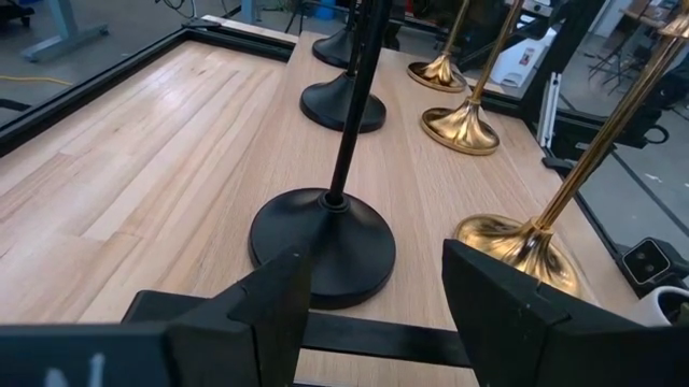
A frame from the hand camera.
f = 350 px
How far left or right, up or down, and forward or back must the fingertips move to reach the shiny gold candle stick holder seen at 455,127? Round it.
3 inches right, 1 inch up and 7 inches forward.

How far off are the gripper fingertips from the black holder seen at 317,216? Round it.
2 inches, roughly.

